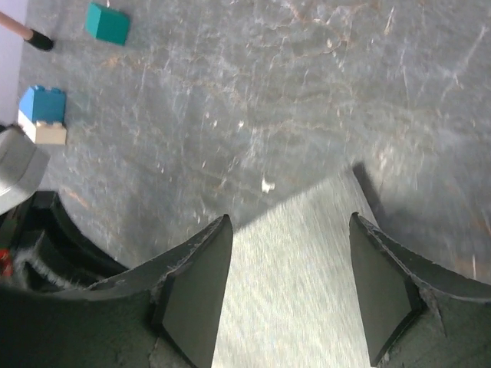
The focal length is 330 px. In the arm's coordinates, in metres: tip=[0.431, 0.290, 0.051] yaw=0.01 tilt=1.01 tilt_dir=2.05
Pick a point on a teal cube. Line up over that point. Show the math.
Teal cube: pixel (107, 22)
Going straight down, the gripper lands at: (335, 213)
Error right in the picture: about -0.218 m
Error up in the picture: about 0.156 m
Picture right, in the arm's axes = (cos(yaw), sin(yaw)) = (cos(0.01), sin(0.01)) = (1.000, 0.010)
Picture up, in the arm's axes = (-sin(yaw), cos(yaw)) = (-0.010, 1.000)
Move = error right * picture right + error up * picture up = -0.218 * (1.000, 0.010) + 0.156 * (-0.010, 1.000) = (-0.220, 0.154) m
Target = tip + move = (0.431, 0.290) + (-0.220, 0.154) = (0.211, 0.444) m
Distance to move = sqrt((-0.220)^2 + 0.154^2) = 0.269 m
Lined up before moving (within 0.02 m)? 0.269 >= 0.02, so no
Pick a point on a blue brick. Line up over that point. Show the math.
Blue brick: pixel (41, 101)
Going straight down, the gripper lands at: (335, 213)
Error right in the picture: about -0.379 m
Error up in the picture: about 0.107 m
Picture right, in the arm's axes = (cos(yaw), sin(yaw)) = (cos(0.01), sin(0.01)) = (1.000, 0.010)
Picture up, in the arm's axes = (-sin(yaw), cos(yaw)) = (-0.010, 1.000)
Move = error right * picture right + error up * picture up = -0.379 * (1.000, 0.010) + 0.107 * (-0.010, 1.000) = (-0.380, 0.103) m
Target = tip + move = (0.431, 0.290) + (-0.380, 0.103) = (0.051, 0.393) m
Distance to move = sqrt((-0.380)^2 + 0.103^2) = 0.394 m
Lined up before moving (within 0.02 m)? 0.394 >= 0.02, so no
